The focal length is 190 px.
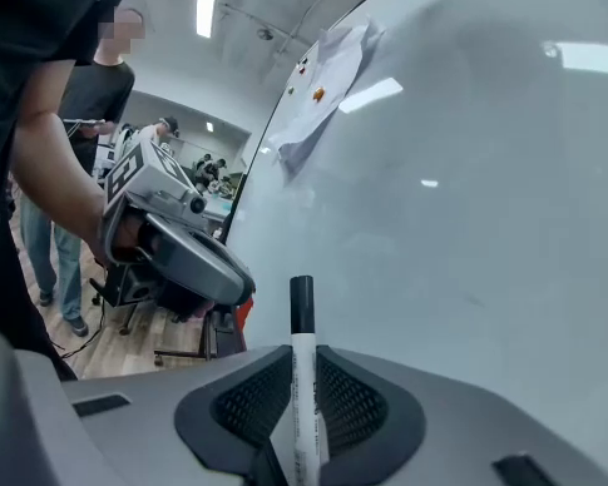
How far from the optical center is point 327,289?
167 millimetres

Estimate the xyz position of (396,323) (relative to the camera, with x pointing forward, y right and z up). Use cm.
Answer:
(10.3, 5.7, -4.9)

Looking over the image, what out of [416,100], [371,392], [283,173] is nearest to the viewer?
[371,392]

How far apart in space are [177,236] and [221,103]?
322.4 cm

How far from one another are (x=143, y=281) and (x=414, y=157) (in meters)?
0.242

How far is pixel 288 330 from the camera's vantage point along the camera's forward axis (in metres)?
0.206

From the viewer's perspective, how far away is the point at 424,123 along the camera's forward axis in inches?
4.56

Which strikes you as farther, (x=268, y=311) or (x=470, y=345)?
(x=268, y=311)

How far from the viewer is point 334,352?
92 millimetres

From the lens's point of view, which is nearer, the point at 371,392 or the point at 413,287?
the point at 371,392

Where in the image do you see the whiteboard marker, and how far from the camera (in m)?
(304, 376), 0.098 m

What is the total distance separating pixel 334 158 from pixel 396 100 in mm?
91

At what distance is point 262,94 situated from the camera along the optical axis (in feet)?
8.239

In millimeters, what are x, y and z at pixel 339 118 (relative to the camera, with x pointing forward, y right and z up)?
(222, 44, 163)

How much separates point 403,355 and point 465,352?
36mm

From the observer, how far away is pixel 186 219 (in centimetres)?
16.6

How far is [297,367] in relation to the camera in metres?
0.099

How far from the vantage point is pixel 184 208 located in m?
0.161
